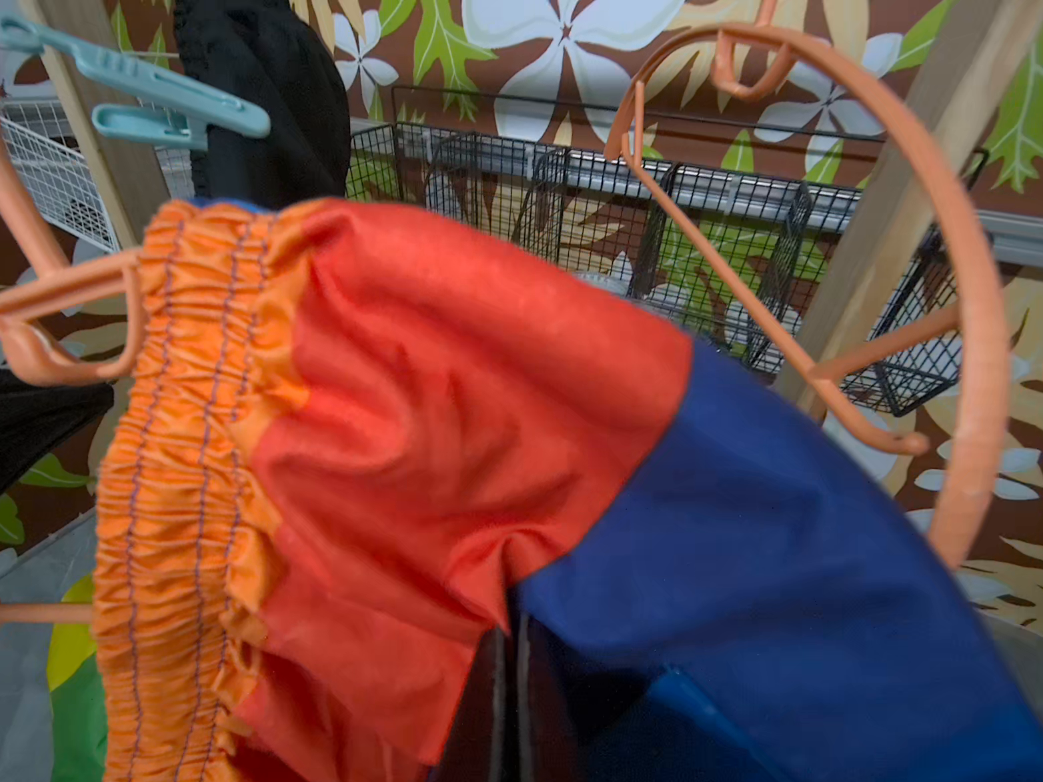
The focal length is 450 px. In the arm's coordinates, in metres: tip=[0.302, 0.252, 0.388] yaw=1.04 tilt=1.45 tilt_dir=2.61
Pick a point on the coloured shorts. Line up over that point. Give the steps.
Coloured shorts: at (453, 417)
Where the gripper would land: (523, 658)
Offset right in the picture ≈ -0.017 m
Offset up in the picture ≈ 0.015 m
Picture right, in the arm's axes = (cos(yaw), sin(yaw)) = (cos(1.04), sin(1.04)) = (0.506, 0.862)
Picture up, in the arm's axes = (-sin(yaw), cos(yaw)) = (-0.862, 0.506)
Move = offset right × picture right + offset up × picture up = -0.017 × (0.506, 0.862) + 0.015 × (-0.862, 0.506) = (-0.022, -0.007) m
New position = tip + move = (0.302, 0.252) + (-0.022, -0.007) = (0.280, 0.245) m
Length of the move = √((-0.022)² + (-0.007)²) = 0.023 m
Lined up before moving (within 0.02 m)? 0.023 ≥ 0.02, so no
